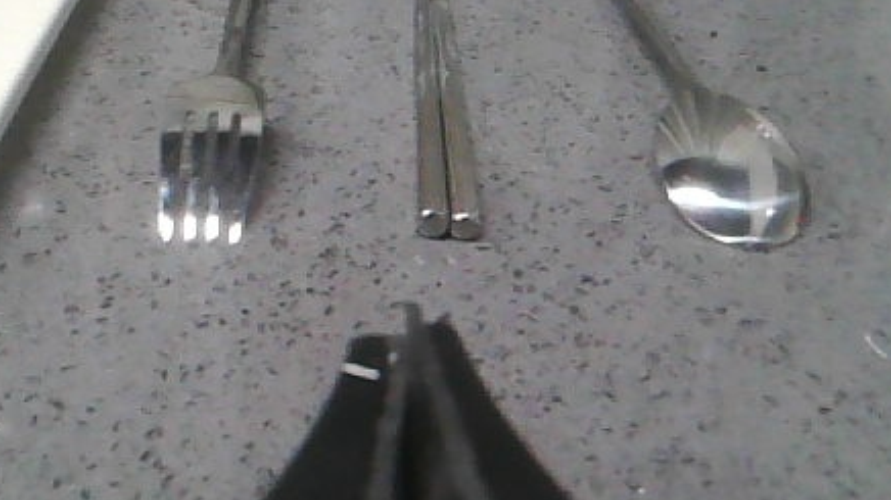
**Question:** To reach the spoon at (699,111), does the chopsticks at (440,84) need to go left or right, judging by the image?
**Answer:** Right.

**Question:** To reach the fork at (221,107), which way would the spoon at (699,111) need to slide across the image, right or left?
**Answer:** Left.

